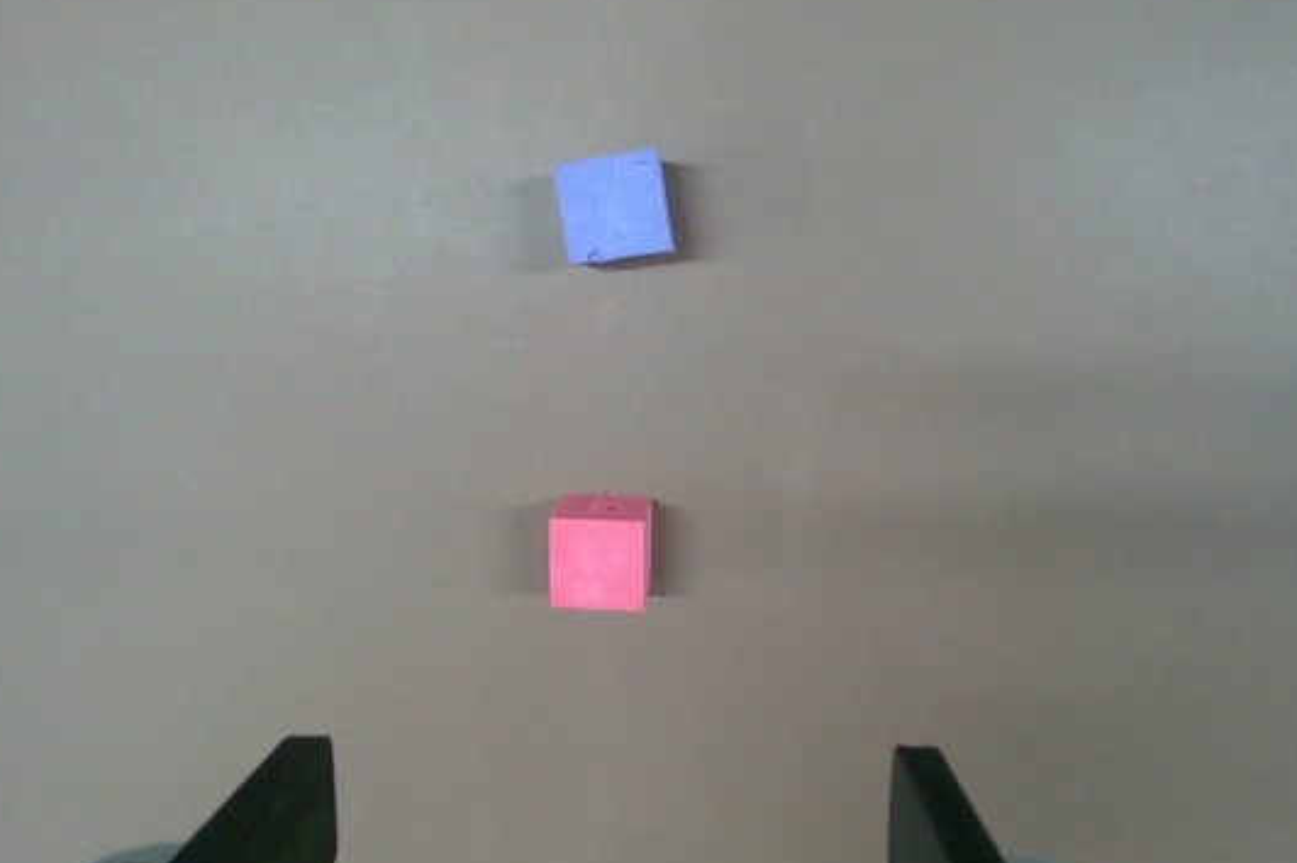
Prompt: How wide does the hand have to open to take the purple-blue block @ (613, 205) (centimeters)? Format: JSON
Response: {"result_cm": 6.3}

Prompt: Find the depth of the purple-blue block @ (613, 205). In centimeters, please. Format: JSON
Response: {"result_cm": 55.3}

